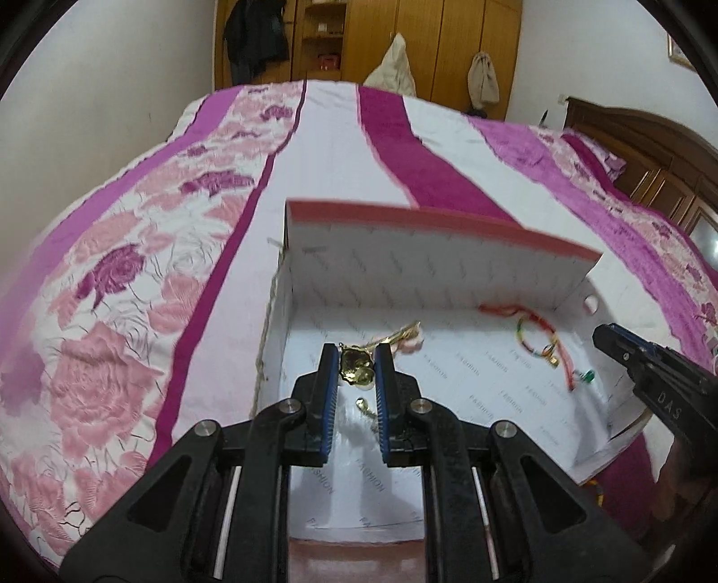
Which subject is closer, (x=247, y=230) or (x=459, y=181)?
(x=247, y=230)

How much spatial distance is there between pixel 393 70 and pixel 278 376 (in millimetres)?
2374

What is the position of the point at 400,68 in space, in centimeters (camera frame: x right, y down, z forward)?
(36.9, -175.8, 169.6)

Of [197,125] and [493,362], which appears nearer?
[493,362]

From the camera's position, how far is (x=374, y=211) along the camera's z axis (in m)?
0.16

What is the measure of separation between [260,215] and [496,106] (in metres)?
2.72

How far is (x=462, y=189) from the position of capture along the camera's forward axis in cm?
44.1

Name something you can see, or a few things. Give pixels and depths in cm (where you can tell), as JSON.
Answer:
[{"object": "pink hair clip", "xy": [411, 341], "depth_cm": 18.5}, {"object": "pearl", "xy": [356, 369], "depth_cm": 11.8}, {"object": "red cord bracelet", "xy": [539, 334]}, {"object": "dark wooden headboard", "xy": [651, 153]}]

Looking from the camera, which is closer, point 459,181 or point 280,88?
point 459,181

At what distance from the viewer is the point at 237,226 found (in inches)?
10.58

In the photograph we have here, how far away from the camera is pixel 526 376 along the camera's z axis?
0.17 metres

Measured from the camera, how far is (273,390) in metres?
0.14

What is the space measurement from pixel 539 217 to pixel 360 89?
84.9 centimetres

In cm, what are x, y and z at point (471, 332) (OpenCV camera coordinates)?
(9.3, 3.8, 20.3)

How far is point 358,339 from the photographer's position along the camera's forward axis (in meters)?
0.19

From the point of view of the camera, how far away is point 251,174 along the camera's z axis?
38.6 centimetres

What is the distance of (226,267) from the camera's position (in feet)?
0.72

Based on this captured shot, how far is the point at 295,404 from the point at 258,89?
114.5 cm
